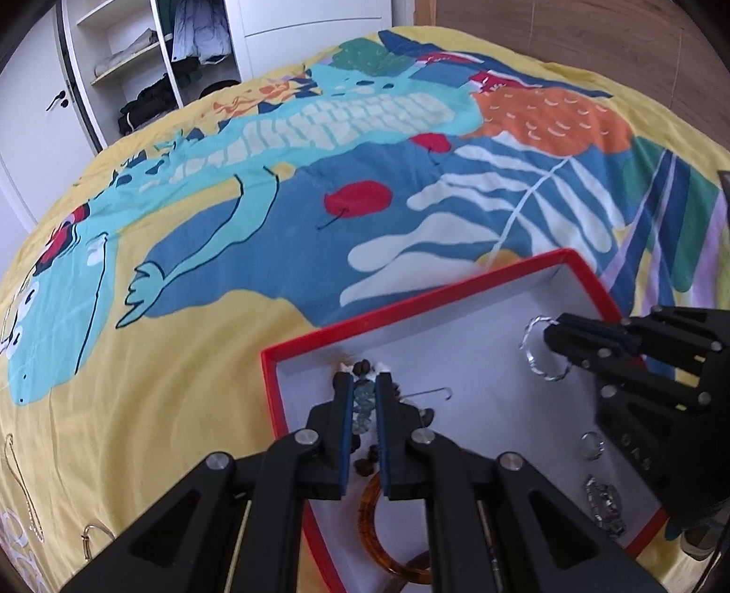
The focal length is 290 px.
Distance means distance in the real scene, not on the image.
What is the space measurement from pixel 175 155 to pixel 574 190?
603 mm

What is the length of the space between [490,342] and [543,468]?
0.283 ft

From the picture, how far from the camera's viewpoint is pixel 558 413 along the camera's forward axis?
0.14m

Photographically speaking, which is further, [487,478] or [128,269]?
[128,269]

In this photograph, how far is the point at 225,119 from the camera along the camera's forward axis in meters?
0.46

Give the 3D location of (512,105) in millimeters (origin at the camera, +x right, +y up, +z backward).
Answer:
(228, 300, -334)

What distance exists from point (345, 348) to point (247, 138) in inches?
15.11

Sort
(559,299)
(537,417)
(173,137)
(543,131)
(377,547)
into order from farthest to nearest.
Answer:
(173,137) → (543,131) → (559,299) → (537,417) → (377,547)

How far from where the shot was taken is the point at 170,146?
0.42 metres

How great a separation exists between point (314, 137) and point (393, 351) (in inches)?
12.10

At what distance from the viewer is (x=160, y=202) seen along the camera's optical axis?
294mm

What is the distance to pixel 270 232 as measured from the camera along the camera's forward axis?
232mm

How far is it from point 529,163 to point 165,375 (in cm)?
41.4

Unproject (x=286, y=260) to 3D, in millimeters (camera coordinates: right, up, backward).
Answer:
(-59, 27, -212)

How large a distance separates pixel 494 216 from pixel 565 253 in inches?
3.24

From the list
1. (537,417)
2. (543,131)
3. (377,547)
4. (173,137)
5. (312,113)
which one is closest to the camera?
(377,547)

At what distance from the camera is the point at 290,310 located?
0.603 ft

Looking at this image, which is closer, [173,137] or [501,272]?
[501,272]

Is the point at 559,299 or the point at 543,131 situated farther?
the point at 543,131

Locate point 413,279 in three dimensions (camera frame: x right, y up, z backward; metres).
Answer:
(0.030, 0.011, -0.178)

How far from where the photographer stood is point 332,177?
27.6 centimetres

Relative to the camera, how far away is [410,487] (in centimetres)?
6.1

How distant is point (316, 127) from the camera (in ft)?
1.17
